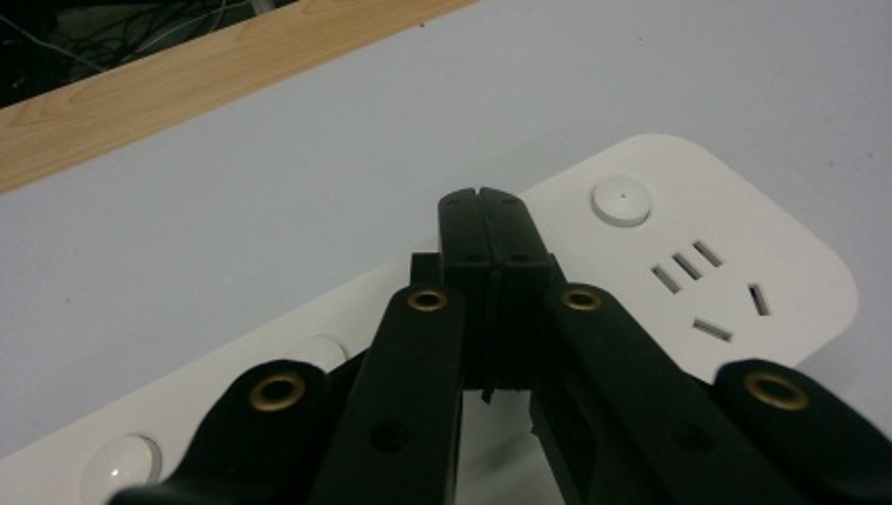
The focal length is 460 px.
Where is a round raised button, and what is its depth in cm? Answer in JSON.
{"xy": [621, 198], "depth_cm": 11.6}
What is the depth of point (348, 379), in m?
0.066
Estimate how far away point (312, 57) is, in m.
0.250
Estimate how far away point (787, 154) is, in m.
0.162
